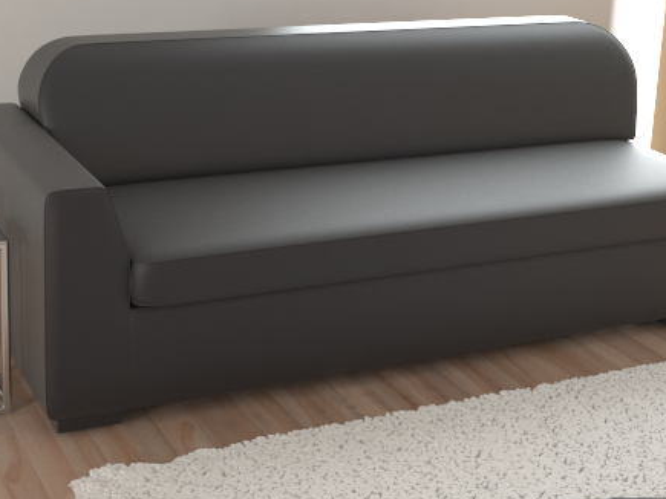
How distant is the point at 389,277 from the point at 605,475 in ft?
2.58

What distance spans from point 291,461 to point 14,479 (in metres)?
0.65

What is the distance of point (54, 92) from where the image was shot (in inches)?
149

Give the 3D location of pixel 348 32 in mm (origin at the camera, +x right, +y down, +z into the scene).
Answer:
(49, -692, 4260)

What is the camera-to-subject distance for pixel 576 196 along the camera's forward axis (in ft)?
12.9

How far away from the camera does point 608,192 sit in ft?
13.1

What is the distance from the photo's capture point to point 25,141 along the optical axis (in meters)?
3.58

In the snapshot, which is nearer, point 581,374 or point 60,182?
point 60,182

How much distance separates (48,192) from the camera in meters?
3.19

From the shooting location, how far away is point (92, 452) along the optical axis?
336cm

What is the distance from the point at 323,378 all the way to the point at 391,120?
885mm

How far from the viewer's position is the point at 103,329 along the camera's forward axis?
3345mm

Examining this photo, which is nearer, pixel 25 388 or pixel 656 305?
pixel 25 388

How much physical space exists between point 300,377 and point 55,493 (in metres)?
0.77

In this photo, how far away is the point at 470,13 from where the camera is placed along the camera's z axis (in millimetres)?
5433

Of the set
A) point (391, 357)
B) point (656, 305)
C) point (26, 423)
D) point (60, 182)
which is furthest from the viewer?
point (656, 305)

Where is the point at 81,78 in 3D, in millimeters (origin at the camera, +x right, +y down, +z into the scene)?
(-718, -488, 3825)

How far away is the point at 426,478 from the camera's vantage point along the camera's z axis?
3.24 m

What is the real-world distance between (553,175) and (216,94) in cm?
106

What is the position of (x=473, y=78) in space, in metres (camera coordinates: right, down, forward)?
(0.46, -0.56, 4.36)

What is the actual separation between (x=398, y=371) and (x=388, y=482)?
70 centimetres

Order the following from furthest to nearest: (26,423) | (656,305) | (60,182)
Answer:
1. (656,305)
2. (26,423)
3. (60,182)

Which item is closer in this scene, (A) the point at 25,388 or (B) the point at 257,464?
(B) the point at 257,464
